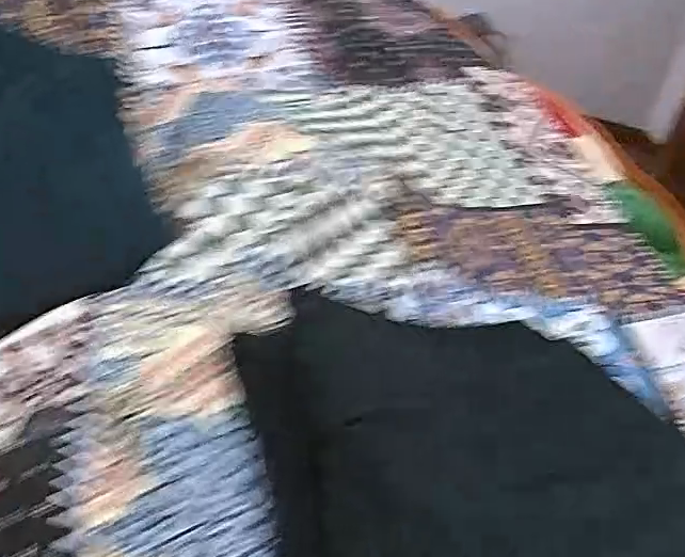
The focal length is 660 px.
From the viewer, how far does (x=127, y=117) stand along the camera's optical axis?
551 millimetres

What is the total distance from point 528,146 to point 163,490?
1.849ft

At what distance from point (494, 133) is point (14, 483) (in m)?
0.583

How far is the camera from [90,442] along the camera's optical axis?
24.7 centimetres

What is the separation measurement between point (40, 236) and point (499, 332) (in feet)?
0.947

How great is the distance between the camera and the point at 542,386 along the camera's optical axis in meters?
0.317

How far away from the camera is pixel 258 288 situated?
341 millimetres

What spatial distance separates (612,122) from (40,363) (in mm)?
2507

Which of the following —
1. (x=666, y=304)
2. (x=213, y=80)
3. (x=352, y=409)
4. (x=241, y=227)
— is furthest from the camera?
(x=213, y=80)

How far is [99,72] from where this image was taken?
0.550 meters

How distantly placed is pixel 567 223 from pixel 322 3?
1.300 ft

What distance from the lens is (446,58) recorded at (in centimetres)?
74.7

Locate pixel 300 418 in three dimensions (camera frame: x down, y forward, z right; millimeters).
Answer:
(55, 254, -16)

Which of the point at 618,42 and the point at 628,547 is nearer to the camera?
the point at 628,547

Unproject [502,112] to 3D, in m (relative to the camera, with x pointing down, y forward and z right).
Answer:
(-0.186, 0.702, 0.182)

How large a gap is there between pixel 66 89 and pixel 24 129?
71 millimetres

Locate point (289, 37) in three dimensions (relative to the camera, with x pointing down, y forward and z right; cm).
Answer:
(-27.5, 71.6, -4.7)

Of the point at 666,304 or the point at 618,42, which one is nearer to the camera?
the point at 666,304

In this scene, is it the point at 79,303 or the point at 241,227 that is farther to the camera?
the point at 241,227

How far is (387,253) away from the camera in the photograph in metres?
0.431

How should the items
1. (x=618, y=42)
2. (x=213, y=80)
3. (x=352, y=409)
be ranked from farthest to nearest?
(x=618, y=42) > (x=213, y=80) > (x=352, y=409)

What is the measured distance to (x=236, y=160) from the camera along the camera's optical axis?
17.51 inches

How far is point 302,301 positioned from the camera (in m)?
0.311
